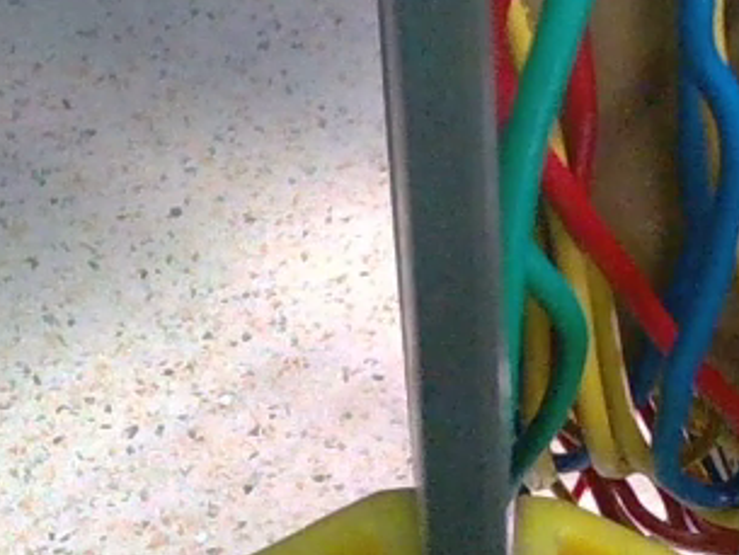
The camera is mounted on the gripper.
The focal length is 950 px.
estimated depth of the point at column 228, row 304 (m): 0.31
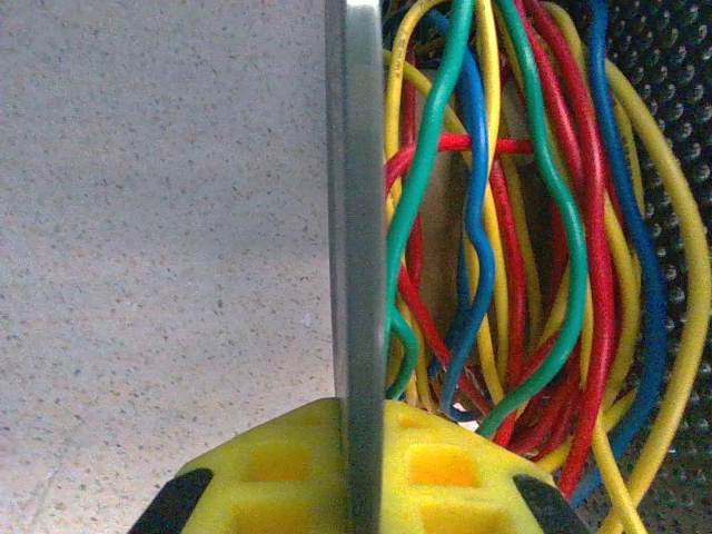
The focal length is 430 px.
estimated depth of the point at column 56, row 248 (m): 0.28
